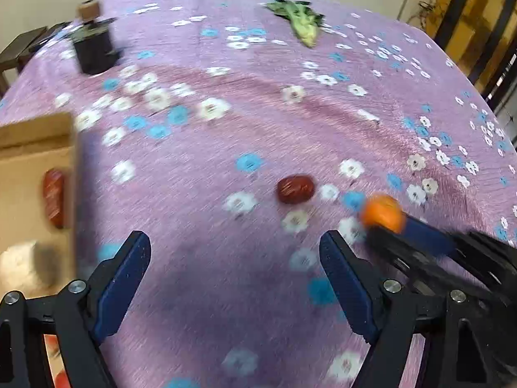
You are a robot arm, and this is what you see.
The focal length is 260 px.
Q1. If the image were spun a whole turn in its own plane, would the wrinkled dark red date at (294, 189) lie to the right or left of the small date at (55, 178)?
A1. right

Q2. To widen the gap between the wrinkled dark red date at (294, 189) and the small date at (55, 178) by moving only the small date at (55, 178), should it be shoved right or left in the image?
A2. left

